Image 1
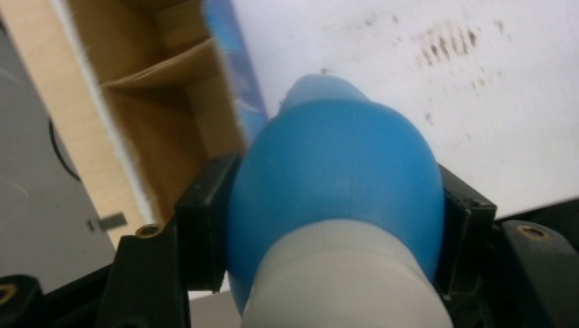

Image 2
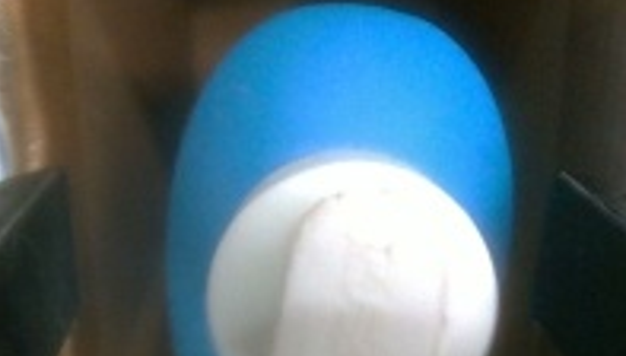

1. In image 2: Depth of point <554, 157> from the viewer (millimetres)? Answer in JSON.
{"value_mm": 136}
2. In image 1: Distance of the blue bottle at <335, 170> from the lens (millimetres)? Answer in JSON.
{"value_mm": 71}
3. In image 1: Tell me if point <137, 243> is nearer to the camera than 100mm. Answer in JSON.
{"value": true}
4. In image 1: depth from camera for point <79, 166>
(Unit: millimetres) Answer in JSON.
{"value_mm": 437}
